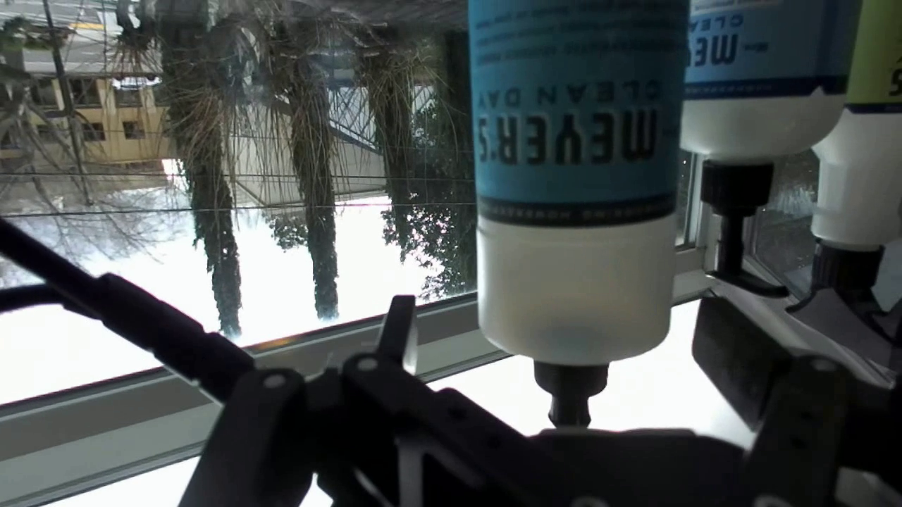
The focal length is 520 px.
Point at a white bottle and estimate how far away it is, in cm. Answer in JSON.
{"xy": [578, 62], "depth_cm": 12.3}
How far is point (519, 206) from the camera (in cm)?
14.0
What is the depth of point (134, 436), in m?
0.381
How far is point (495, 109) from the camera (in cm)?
13.8
